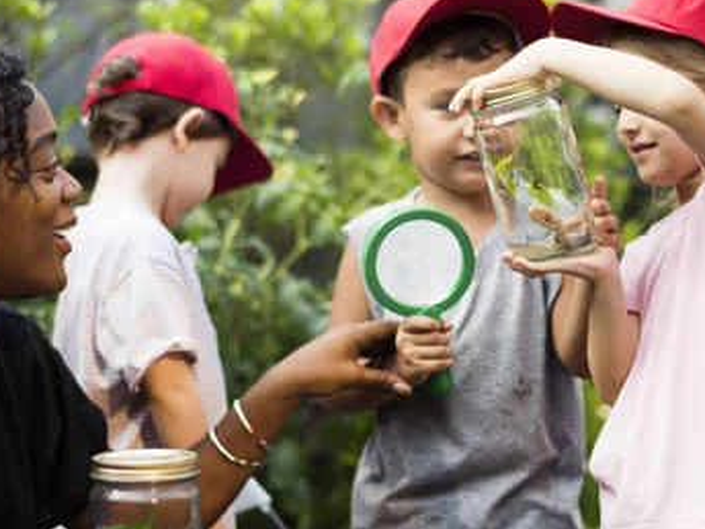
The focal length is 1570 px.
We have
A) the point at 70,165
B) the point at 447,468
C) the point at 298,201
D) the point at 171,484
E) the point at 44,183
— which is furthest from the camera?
the point at 70,165

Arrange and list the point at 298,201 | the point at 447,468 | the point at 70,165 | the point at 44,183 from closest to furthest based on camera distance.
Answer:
the point at 44,183
the point at 447,468
the point at 298,201
the point at 70,165

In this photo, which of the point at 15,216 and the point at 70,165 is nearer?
the point at 15,216

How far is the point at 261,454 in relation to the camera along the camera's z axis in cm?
242

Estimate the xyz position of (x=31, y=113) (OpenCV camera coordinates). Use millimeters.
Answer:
(-423, -199, 2111)

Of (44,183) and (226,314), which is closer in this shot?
(44,183)

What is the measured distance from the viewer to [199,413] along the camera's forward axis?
272cm

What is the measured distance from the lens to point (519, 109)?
2198 mm

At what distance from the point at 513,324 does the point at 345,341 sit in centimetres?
35

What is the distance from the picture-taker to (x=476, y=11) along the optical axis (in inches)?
107

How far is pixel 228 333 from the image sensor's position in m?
4.05

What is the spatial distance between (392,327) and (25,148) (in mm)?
706

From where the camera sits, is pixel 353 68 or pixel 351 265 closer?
pixel 351 265

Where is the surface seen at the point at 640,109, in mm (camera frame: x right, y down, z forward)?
(377, -203, 2041)

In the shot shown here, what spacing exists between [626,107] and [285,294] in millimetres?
2064

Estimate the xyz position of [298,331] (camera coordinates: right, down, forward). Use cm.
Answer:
(-14, 17, 411)

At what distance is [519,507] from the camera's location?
2627 mm

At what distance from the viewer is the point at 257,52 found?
466 centimetres

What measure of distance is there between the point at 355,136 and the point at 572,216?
3.13 m

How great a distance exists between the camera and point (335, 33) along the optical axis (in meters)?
4.81

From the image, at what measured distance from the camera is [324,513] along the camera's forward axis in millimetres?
4416

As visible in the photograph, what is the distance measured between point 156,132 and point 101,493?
132 cm

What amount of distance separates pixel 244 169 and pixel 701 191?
1.23 metres
